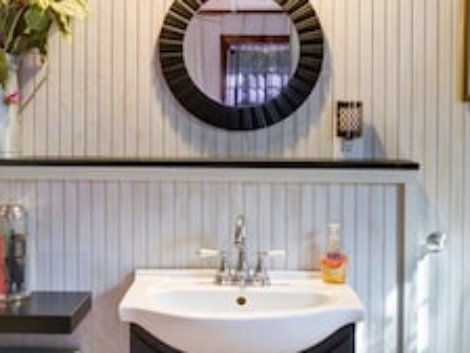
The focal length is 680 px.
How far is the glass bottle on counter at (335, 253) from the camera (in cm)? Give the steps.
Edge pixels: (333, 222), (333, 284)
True size ≈ 20.3 cm
Size in the image = 284 - 222 = 62 px
Distance from the camera = focal length · true size / size in the image = 680 · 20.3 / 62 = 222.6 cm
